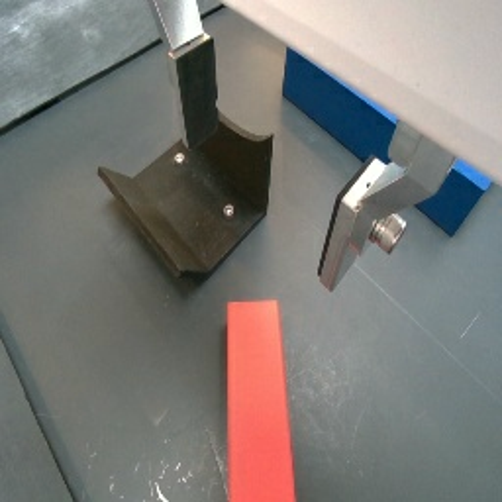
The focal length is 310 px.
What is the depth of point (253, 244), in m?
0.29
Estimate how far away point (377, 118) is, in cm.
30.2
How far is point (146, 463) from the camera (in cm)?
21.0
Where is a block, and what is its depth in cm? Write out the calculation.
Pixel: (259, 455)
Edges: (227, 403), (286, 400)
Size in the image = √((286 - 227)² + (403 - 400)²) = 59 px
Physical size ≈ 3.9 cm
Distance from the camera = focal length · physical size / size in the image = 310 · 3.9 / 59 = 20.5 cm
